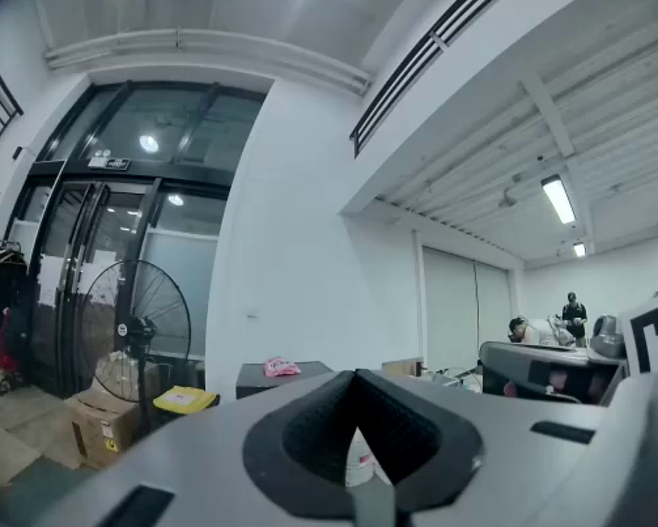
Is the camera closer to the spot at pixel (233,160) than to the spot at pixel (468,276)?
Yep.

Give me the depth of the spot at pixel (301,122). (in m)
2.29 m.

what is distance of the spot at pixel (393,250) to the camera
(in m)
2.28 m.

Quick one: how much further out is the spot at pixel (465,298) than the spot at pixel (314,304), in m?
0.99 m.

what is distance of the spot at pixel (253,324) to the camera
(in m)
1.60 m.

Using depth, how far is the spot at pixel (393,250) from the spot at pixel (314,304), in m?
1.15 m.

